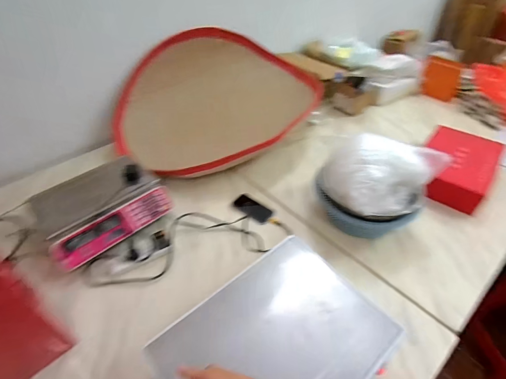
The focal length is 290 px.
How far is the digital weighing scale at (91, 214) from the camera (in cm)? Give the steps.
Opposite edges: (44, 237), (160, 179)
Physical span ≈ 40.9 cm
Span in the image = sqrt((160 - 44)^2 + (237 - 179)^2) = 130 px
Depth = focal length * physical span / span in the image = 290 * 40.9 / 130 = 91.2 cm
